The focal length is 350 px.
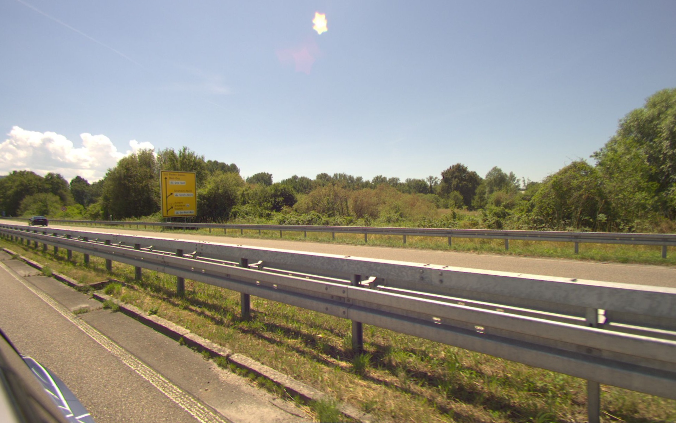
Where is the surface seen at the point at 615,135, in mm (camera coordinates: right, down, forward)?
(22521, -5785, 27990)

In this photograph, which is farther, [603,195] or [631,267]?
[603,195]

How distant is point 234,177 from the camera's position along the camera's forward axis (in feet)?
158

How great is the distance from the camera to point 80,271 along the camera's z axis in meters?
9.62

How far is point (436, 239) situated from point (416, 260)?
532 cm

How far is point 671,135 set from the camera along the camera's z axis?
22.7 m

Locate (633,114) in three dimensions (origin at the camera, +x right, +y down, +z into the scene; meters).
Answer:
(21.95, -6.79, 25.59)

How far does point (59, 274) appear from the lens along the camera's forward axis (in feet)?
28.6

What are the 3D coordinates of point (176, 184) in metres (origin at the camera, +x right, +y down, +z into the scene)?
(-14.47, -2.34, 32.45)

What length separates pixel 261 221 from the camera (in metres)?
29.9

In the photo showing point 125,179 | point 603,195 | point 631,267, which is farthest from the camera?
point 125,179

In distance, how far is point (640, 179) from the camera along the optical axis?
13811mm

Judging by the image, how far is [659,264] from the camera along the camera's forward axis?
9.05 m

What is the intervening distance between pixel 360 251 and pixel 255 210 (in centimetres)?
2120

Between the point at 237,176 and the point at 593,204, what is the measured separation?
41.6m

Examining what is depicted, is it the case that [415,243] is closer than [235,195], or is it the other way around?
[415,243]

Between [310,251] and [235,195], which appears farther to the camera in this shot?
[235,195]

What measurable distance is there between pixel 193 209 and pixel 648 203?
3273cm

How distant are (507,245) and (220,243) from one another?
1474 centimetres

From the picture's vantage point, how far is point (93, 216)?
2063 inches

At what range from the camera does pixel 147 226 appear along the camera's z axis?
127ft

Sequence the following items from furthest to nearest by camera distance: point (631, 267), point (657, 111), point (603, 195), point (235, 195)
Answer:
point (235, 195) → point (657, 111) → point (603, 195) → point (631, 267)

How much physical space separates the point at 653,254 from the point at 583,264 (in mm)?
2443
